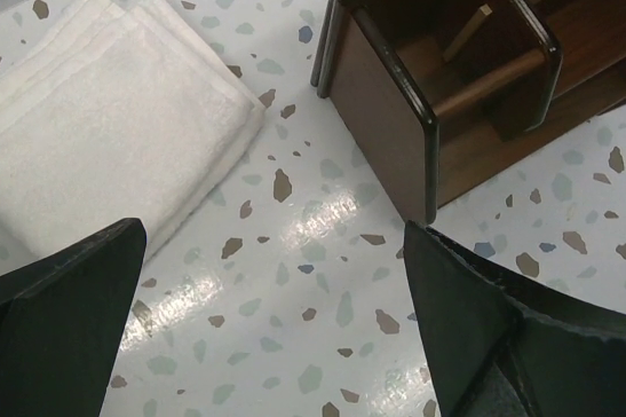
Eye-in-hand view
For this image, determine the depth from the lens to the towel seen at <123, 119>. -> About 12.6 in.
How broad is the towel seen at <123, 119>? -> About 7.5 in.
